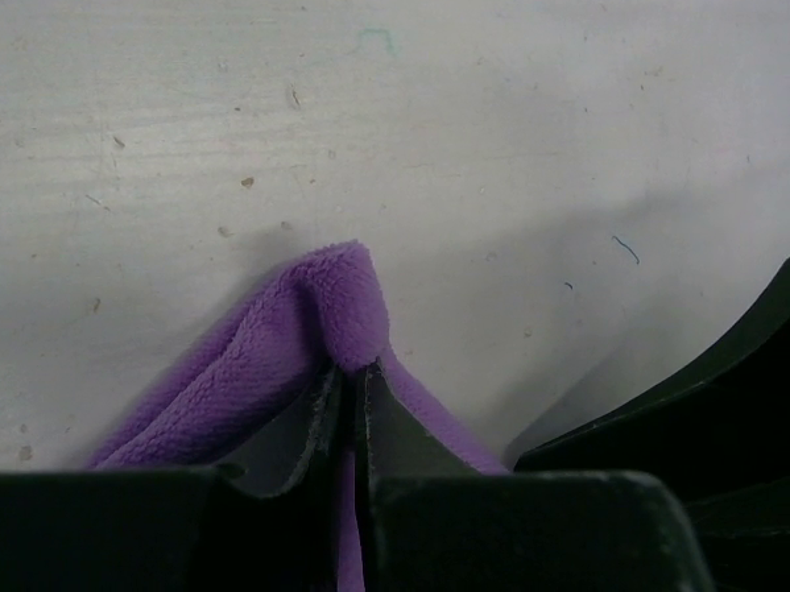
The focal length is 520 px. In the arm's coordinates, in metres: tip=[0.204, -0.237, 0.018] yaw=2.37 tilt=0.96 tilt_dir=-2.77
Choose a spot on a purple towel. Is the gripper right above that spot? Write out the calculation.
Purple towel: pixel (321, 309)
Going straight down, the gripper lands at: (336, 358)
Error right in the picture ≈ -0.014 m
Error up in the picture ≈ 0.017 m
Picture right, in the arm's axes = (cos(yaw), sin(yaw)) = (cos(2.37), sin(2.37)) = (-0.717, 0.697)
Picture up, in the arm's axes = (-sin(yaw), cos(yaw)) = (-0.697, -0.717)
Move = error right · picture right + error up · picture up = -0.014 · (-0.717, 0.697) + 0.017 · (-0.697, -0.717) = (-0.002, -0.022) m
New position = tip + move = (0.204, -0.237) + (-0.002, -0.022) = (0.202, -0.259) m
Distance to move = √((-0.002)² + (-0.022)²) = 0.022 m
Lined up (within 0.02 m)? 0.022 ≥ 0.02, so no
